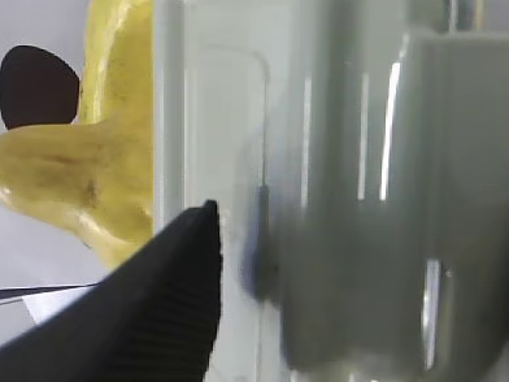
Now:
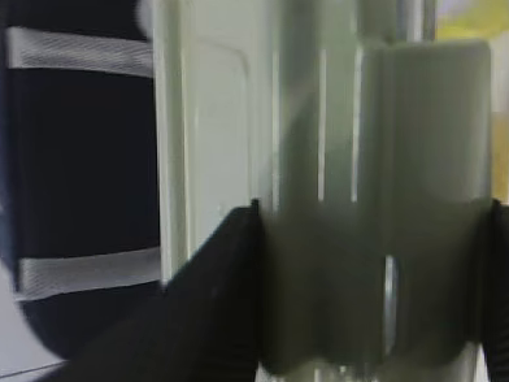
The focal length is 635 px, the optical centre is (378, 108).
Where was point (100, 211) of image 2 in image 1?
out of view
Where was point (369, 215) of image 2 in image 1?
moved
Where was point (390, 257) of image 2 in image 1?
moved
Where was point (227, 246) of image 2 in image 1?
on the gripper
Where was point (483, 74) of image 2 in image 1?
moved
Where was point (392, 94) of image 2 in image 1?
moved
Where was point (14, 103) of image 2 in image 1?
out of view
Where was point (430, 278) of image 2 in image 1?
moved
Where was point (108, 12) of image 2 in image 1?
out of view
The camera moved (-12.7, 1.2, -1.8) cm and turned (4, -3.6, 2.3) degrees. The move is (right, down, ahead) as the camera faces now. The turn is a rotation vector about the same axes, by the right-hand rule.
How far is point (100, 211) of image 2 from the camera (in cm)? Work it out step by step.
Same point in image 1: out of view, so can't triangulate
Depth by eye ≈ 32.3 cm
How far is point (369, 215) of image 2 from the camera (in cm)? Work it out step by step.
Same point in image 1: it moved, so can't triangulate
Depth by eye ≈ 9.5 cm
